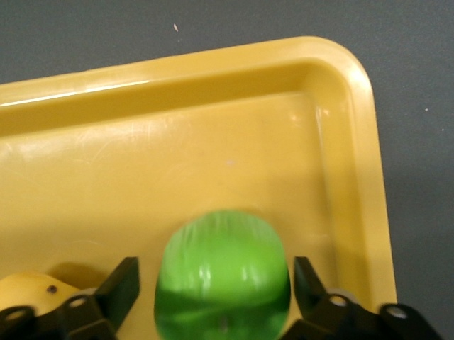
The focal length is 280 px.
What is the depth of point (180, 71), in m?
0.15
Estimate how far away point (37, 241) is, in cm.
18.0
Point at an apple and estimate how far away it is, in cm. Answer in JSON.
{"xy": [223, 273], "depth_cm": 12.2}
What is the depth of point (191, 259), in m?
0.13
